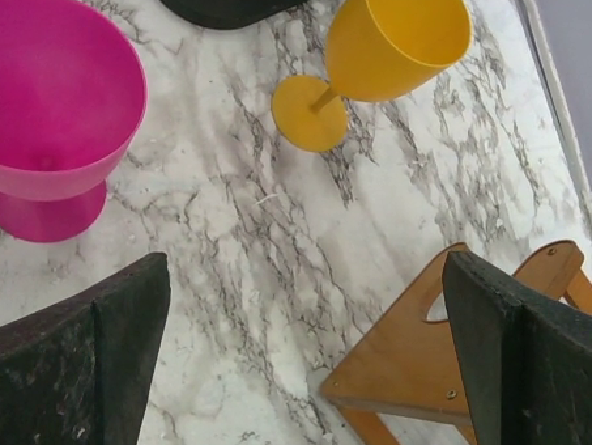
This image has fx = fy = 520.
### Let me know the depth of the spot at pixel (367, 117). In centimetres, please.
49.1

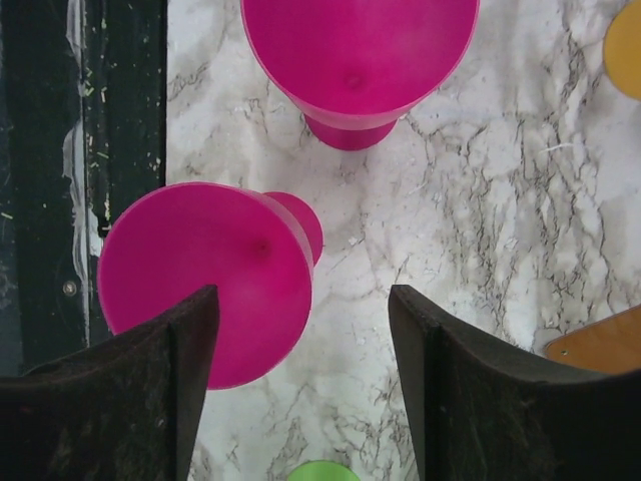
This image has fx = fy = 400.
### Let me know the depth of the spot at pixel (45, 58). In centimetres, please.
30.3

